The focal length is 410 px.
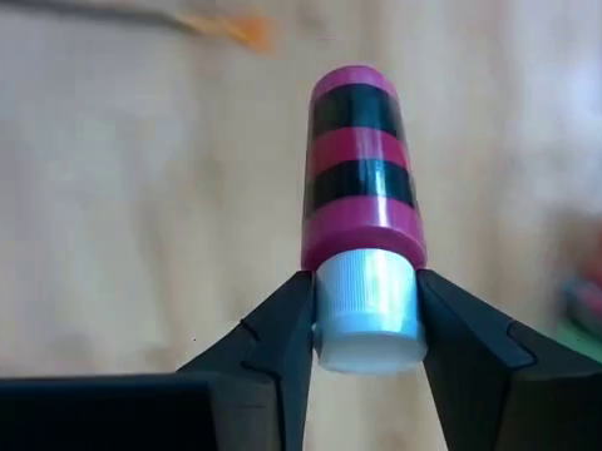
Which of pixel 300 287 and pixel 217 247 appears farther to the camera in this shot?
pixel 217 247

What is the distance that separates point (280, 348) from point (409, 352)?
39 mm

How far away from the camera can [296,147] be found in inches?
10.88

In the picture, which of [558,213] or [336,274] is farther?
[558,213]

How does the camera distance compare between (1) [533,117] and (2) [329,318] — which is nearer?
(2) [329,318]

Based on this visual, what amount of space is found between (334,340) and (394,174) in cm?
5.0

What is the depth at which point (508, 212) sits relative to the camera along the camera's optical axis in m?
0.316

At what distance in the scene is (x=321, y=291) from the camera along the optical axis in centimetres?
9.6

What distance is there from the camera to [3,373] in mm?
275

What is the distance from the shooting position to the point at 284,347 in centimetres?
6.6

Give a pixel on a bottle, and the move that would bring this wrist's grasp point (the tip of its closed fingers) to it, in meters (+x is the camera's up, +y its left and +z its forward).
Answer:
(361,219), offset (0.019, 0.004, -0.008)

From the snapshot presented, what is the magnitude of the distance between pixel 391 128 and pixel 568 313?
0.295 meters

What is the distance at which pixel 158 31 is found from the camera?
247 mm

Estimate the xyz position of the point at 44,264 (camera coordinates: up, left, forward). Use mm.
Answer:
(-25, 159, 265)

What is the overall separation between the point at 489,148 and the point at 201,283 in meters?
0.236

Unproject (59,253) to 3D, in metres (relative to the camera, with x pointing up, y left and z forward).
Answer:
(-0.018, 0.150, 0.265)

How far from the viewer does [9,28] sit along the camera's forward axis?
23.5cm

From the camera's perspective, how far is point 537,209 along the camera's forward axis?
320 millimetres
